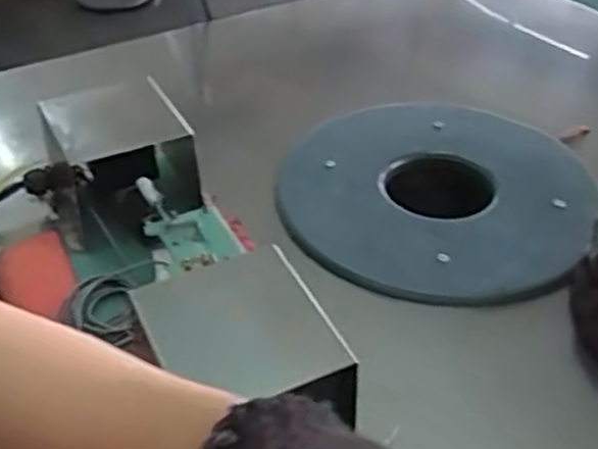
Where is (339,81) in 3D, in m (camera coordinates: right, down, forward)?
(0.074, -0.265, 1.369)

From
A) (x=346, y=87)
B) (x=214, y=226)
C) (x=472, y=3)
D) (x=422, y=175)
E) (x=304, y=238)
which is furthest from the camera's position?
(x=346, y=87)

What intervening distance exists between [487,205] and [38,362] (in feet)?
1.653

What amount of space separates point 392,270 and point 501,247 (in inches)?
3.98

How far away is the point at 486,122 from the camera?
2.664ft

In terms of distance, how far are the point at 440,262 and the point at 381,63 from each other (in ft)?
2.424

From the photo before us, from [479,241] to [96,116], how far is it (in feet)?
2.113

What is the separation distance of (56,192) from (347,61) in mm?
768

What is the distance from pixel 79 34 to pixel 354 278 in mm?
1091

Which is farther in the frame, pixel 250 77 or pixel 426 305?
pixel 250 77

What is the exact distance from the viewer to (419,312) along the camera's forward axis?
0.632 metres

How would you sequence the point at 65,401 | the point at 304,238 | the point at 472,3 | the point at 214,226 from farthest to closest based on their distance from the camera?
1. the point at 472,3
2. the point at 304,238
3. the point at 214,226
4. the point at 65,401

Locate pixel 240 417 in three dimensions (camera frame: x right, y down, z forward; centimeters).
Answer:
(-2.1, 6.8, 26.4)

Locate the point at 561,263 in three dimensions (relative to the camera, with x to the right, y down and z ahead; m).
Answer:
(0.223, 0.033, 0.629)

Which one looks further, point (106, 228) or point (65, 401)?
point (106, 228)

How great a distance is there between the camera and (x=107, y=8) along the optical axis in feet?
4.945

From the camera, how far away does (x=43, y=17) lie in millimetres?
1521

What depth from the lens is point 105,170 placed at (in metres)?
0.689

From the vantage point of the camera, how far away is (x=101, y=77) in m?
1.094

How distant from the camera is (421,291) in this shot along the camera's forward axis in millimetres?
627

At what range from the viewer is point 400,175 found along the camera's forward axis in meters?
0.747

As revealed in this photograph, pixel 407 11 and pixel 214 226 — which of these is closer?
pixel 214 226

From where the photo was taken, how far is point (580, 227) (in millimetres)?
676
